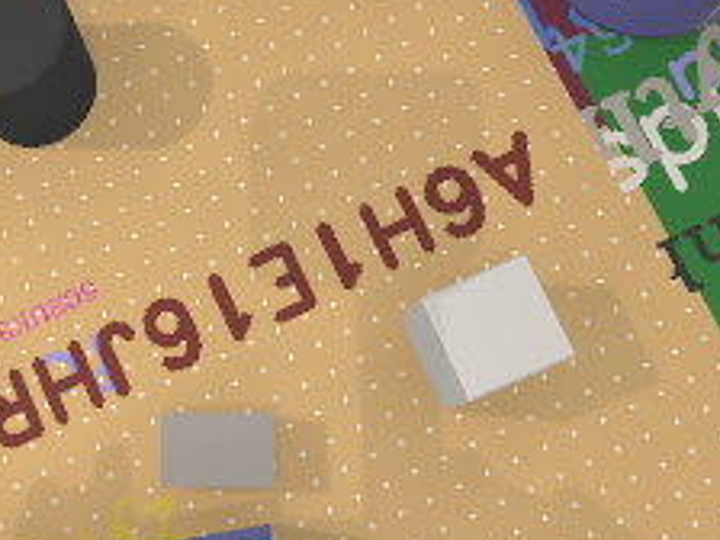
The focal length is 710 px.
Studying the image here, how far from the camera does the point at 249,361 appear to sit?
238 mm

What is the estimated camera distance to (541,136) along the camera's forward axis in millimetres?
271

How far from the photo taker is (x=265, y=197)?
0.25m

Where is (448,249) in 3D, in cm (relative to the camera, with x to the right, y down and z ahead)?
(2.8, -0.6, 25.7)

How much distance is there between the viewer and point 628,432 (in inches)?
9.75

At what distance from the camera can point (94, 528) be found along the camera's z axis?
0.22 m

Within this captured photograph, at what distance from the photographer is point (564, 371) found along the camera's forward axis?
0.25 metres

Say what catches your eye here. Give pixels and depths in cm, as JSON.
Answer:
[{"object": "cylinder", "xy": [11, 49], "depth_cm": 21.5}, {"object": "cube", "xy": [486, 332], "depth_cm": 21.6}]

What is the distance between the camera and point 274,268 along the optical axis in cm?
24.8

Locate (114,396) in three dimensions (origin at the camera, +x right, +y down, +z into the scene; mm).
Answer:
(-84, 43, 228)

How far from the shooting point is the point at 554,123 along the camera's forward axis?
27.3cm
